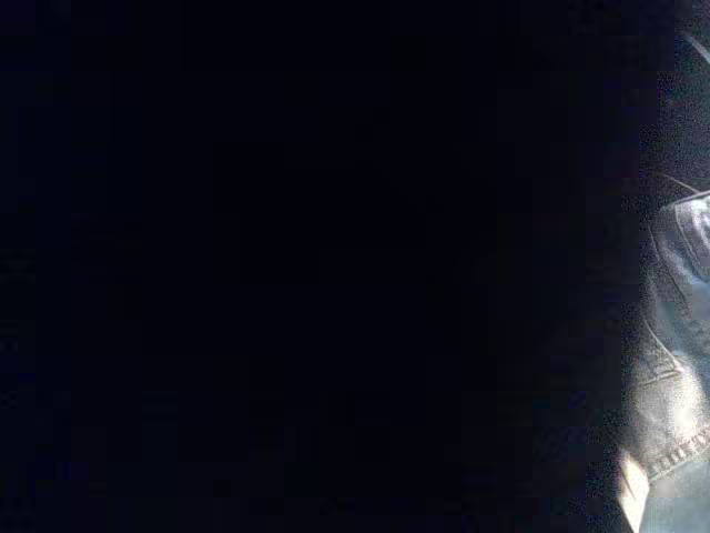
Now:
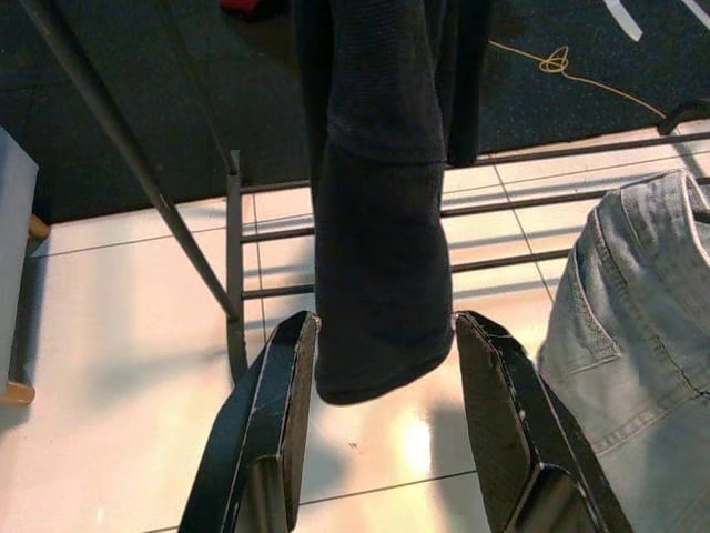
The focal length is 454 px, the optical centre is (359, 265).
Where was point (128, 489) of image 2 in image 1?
out of view
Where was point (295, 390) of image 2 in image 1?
on the gripper
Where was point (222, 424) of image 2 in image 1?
on the gripper
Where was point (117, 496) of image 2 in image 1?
out of view
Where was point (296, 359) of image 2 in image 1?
on the gripper
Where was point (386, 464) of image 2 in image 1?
out of view
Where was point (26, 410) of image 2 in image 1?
out of view
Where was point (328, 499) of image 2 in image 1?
out of view
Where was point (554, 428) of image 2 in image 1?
on the gripper
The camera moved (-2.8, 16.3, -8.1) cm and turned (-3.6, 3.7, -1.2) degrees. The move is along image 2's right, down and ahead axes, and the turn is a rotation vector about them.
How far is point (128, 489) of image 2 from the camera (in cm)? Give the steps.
Same point in image 1: out of view, so can't triangulate
Depth by eye ≈ 72.4 cm
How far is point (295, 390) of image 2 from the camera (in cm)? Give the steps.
Same point in image 1: it moves with the camera, so can't triangulate
Depth by eye ≈ 8.0 cm
